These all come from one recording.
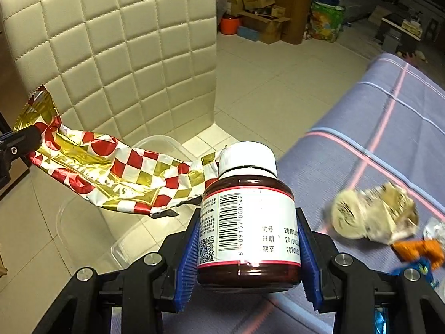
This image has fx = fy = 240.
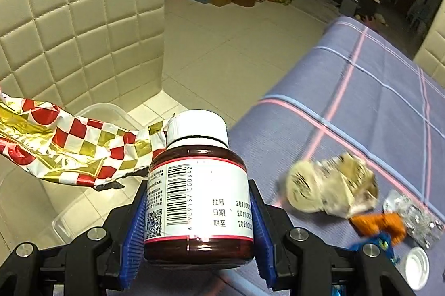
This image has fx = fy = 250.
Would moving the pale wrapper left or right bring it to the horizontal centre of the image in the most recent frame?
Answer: left
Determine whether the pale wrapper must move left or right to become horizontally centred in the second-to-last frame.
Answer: left
